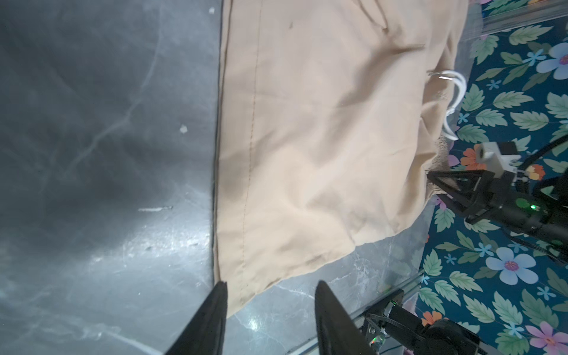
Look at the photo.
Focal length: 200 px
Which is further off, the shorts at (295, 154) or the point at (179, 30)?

the shorts at (295, 154)

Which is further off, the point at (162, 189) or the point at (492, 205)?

the point at (492, 205)

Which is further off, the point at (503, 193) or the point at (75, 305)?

the point at (503, 193)

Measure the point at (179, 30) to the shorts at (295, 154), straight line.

approximately 11.3 centimeters

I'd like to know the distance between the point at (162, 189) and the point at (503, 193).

approximately 46.2 centimeters

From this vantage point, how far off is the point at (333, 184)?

approximately 22.4 centimeters

